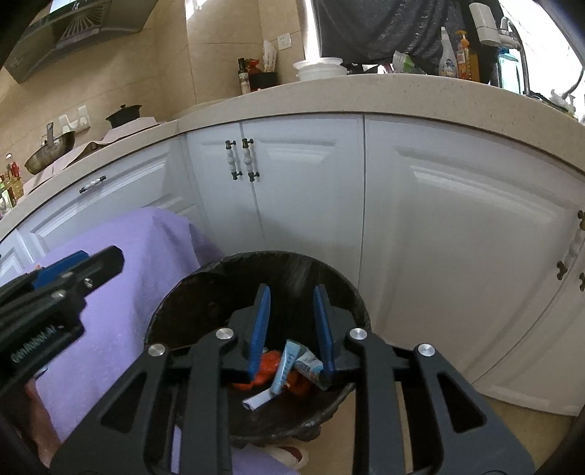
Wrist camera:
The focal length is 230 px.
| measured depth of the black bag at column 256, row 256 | 342mm. |
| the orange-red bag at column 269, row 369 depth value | 282mm. |
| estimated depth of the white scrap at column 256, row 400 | 242mm. |
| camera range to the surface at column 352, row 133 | 344mm. |
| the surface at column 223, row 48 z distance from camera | 752mm. |
